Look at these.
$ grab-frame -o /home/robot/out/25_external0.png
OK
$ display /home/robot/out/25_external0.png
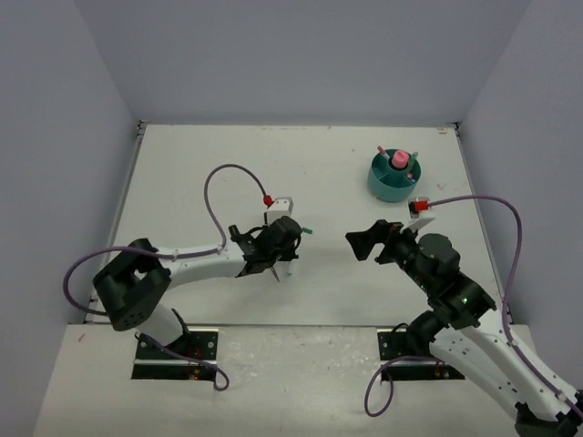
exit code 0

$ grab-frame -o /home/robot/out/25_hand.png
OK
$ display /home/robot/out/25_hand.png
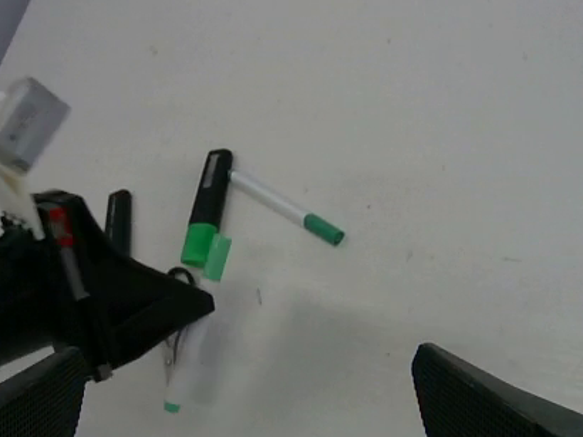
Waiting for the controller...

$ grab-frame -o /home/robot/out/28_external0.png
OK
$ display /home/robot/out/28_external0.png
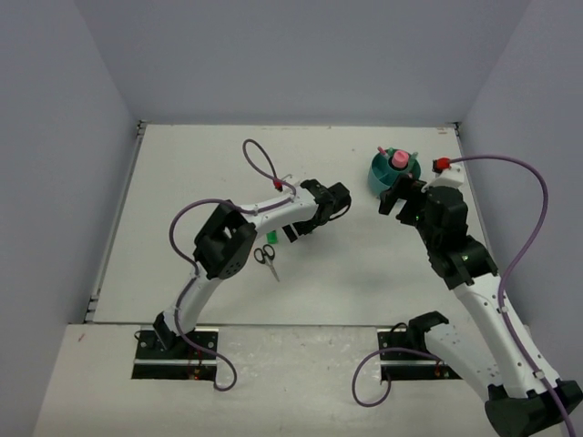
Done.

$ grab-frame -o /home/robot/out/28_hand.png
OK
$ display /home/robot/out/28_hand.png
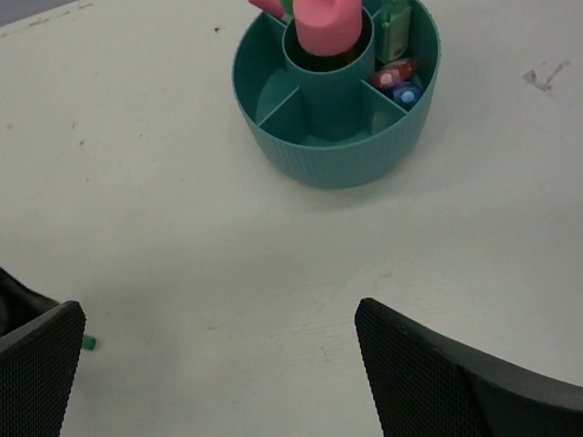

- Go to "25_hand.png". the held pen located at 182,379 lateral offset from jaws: 5.3 cm to the left
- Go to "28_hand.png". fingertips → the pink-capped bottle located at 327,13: 21.3 cm
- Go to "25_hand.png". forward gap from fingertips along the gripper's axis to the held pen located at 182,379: 13.1 cm
